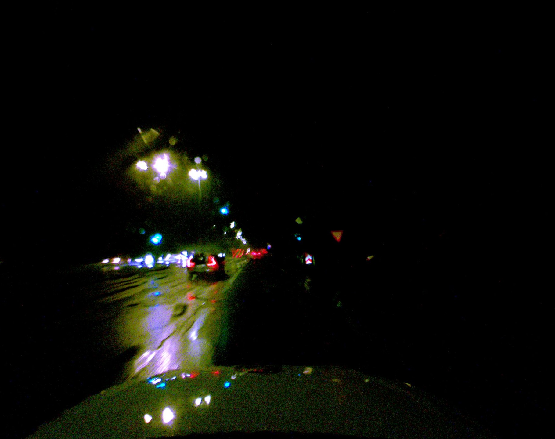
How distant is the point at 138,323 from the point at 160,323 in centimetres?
45

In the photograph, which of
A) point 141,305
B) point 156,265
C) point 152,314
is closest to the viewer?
point 152,314

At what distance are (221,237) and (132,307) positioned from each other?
3.17 m

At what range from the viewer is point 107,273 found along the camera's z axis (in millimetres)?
17313

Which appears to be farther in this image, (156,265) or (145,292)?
(156,265)

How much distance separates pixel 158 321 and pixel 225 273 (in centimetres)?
1132

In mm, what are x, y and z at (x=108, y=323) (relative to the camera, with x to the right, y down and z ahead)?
(-3544, 2124, 5745)

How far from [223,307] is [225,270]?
35.2 feet

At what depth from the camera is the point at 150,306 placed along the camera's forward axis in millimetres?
7489

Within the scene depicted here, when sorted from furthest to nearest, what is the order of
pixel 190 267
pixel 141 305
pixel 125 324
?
1. pixel 190 267
2. pixel 141 305
3. pixel 125 324

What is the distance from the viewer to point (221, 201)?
26.3 m

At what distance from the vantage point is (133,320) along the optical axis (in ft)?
19.9

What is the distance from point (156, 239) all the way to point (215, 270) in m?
12.5

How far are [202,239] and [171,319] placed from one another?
144 feet

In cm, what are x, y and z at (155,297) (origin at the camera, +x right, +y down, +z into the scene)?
(-394, 247, 907)

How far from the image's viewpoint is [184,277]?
49.0 feet

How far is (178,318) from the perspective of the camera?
6.26 meters

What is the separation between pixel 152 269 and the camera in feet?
72.1

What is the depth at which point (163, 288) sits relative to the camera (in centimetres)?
1137

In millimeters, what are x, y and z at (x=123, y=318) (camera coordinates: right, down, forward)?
(-3435, 2161, 6149)

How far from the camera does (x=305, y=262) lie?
2323 cm

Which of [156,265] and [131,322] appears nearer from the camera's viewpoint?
[131,322]
